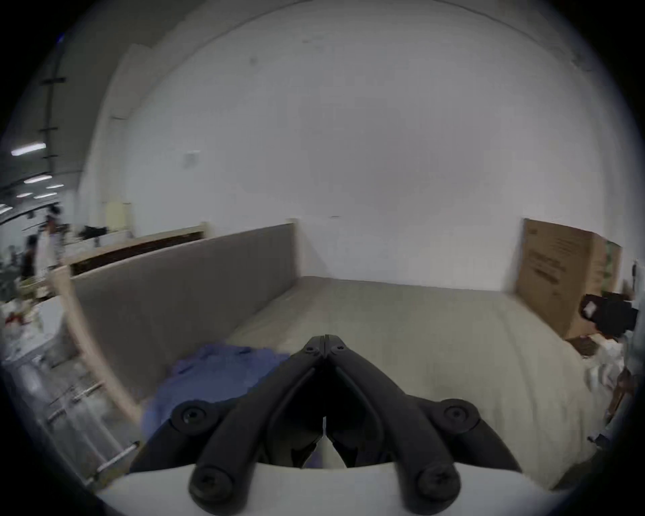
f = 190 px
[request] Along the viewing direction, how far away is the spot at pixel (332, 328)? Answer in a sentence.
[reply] The z-distance from the camera to the spot at pixel (332, 328) is 69.3 centimeters.
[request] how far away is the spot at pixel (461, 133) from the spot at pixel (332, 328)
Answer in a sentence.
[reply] In the real scene, the spot at pixel (332, 328) and the spot at pixel (461, 133) are separated by 127.6 centimeters, point to point.
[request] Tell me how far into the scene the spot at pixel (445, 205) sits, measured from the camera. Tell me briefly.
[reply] The spot at pixel (445, 205) sits 92.2 centimeters from the camera.
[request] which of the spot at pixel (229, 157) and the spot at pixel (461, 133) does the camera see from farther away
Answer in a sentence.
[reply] Between the spot at pixel (229, 157) and the spot at pixel (461, 133), the more distant from the lens is the spot at pixel (229, 157).
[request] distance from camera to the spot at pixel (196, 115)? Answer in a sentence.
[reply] Seen from the camera, the spot at pixel (196, 115) lies at a depth of 119.4 centimeters.
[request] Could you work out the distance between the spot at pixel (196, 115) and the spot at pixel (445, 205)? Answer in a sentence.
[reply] As the crow flies, the spot at pixel (196, 115) to the spot at pixel (445, 205) is 217.0 centimeters.
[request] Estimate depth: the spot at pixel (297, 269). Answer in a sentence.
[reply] The camera depth at the spot at pixel (297, 269) is 121.3 centimeters.
